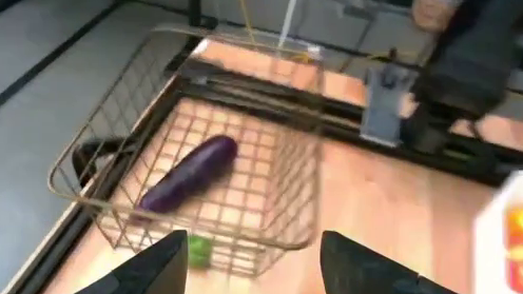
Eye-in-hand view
Query: Would a small move of the gripper to the camera's left take it farther from the purple eggplant? Return JSON.
Result: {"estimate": "no"}
Query: Which sideways error, left or right from the camera's view, does the gripper have when the purple eggplant is the reference? Return JSON.
Result: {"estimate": "right"}
